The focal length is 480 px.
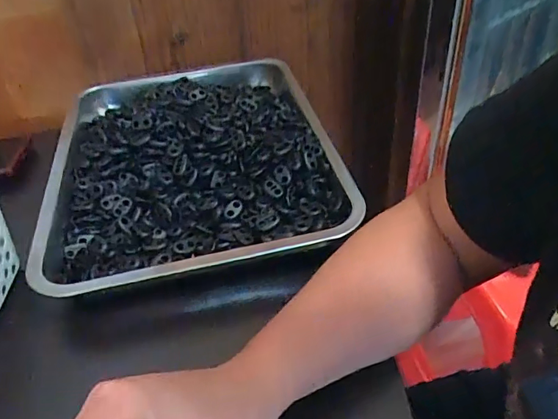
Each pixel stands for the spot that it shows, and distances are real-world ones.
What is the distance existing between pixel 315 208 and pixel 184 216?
4.96 inches

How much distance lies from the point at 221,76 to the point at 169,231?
38.5cm

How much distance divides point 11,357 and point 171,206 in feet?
0.58

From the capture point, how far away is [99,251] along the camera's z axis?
40.2 cm

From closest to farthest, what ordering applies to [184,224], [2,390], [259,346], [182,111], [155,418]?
[155,418], [259,346], [2,390], [184,224], [182,111]

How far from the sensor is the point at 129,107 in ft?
1.80

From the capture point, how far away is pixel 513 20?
43.17 inches

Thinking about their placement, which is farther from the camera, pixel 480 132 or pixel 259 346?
pixel 480 132

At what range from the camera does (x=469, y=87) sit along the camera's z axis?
40.46 inches

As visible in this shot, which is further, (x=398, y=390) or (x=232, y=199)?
(x=232, y=199)

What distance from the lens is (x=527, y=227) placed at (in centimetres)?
38.9

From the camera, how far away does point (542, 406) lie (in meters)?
0.23

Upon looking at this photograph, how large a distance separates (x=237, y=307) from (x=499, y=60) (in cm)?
100.0

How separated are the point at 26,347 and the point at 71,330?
3.7cm

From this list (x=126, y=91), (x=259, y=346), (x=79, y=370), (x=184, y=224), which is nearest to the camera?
(x=259, y=346)

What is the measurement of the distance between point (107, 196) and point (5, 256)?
10.0cm

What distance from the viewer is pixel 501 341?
776 millimetres

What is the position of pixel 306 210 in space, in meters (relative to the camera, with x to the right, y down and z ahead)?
(0.024, 0.001, 0.421)

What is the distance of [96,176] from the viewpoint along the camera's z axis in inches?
18.84

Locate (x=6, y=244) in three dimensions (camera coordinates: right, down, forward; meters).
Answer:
(-0.226, 0.029, 0.401)

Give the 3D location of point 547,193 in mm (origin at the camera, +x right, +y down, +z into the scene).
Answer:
(214, -12, 385)

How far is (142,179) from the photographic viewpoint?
18.59 inches

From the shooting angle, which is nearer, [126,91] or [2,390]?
[2,390]
